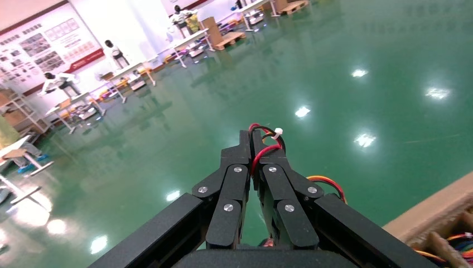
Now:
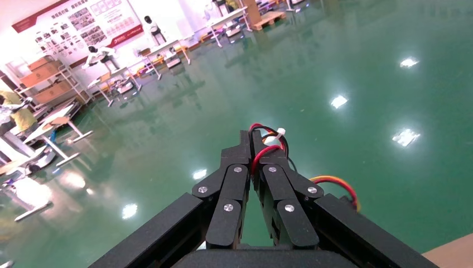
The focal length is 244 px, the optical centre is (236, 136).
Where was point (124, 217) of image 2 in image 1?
[93, 252]
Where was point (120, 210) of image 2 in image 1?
[88, 244]
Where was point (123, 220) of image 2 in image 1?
[93, 255]
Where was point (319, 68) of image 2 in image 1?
[281, 83]
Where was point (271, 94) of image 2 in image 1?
[238, 110]
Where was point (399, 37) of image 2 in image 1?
[347, 51]
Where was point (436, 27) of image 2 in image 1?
[376, 42]
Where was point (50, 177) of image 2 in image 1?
[3, 217]
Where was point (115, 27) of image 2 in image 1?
[74, 52]
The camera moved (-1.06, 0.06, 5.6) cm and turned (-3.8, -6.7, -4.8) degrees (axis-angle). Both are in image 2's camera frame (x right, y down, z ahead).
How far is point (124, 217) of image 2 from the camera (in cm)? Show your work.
In image 1: (93, 252)
Lens distortion: small
Corrected for the turn = (93, 252) rotated by (3.8, 6.7, 4.8) degrees = (125, 217)
Shift in x = 125 − 124 = 1 px, too small to triangulate
Depth ≈ 254.9 cm
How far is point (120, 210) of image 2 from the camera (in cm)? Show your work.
In image 1: (88, 244)
Lens distortion: small
Corrected for the turn = (88, 244) rotated by (3.8, 6.7, 4.8) degrees = (121, 209)
Shift in x = 121 − 120 = 1 px, too small to triangulate
Depth ≈ 266.3 cm
